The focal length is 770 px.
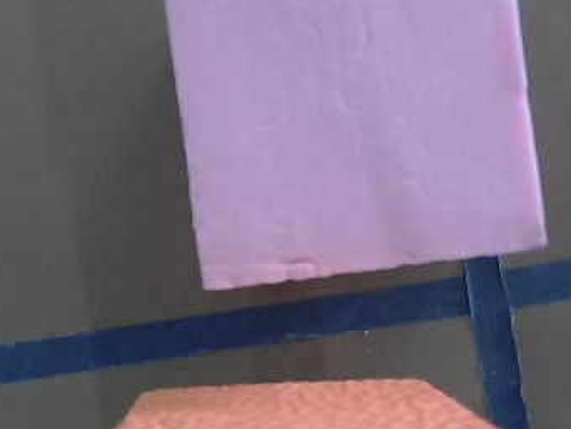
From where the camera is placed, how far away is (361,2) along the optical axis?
0.13m

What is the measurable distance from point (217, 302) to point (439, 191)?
3.01 inches

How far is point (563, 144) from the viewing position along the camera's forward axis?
192 mm

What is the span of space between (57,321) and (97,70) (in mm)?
63

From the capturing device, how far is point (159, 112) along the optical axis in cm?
19.1

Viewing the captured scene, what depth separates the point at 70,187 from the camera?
190 millimetres

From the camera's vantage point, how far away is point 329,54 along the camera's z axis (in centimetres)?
13.3

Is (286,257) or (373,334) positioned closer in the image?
(286,257)

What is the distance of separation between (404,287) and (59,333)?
0.09 m

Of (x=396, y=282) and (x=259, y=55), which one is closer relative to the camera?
(x=259, y=55)

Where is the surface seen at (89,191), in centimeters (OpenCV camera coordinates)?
(-4.9, -0.6, 19.0)

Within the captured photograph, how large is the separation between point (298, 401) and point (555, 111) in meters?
0.10

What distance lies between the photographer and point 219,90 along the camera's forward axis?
13.2cm

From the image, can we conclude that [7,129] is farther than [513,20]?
Yes

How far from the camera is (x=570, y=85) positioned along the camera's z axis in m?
0.19

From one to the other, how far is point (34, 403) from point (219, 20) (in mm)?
112

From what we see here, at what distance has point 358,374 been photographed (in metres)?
0.19

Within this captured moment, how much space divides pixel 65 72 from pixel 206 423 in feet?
0.35

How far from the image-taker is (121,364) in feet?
0.62

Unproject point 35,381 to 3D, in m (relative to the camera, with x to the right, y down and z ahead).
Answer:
(-0.062, 0.042, 0.190)

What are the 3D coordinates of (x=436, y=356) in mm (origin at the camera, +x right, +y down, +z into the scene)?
(37, 35, 192)
